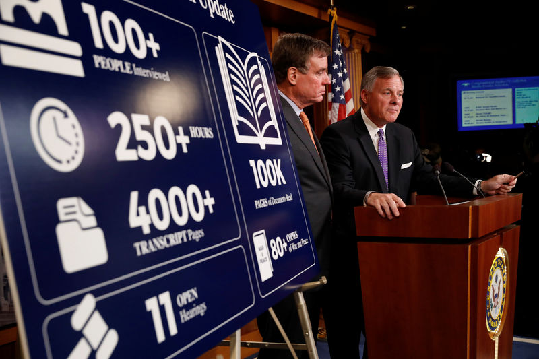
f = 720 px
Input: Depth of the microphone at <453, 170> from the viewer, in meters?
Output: 3.311 meters or so.
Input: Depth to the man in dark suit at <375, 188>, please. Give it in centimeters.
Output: 364.4 centimeters or so.
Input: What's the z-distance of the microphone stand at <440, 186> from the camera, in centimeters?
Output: About 310.4 centimeters.
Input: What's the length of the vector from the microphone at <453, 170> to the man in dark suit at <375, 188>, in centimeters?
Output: roughly 46.3 centimeters
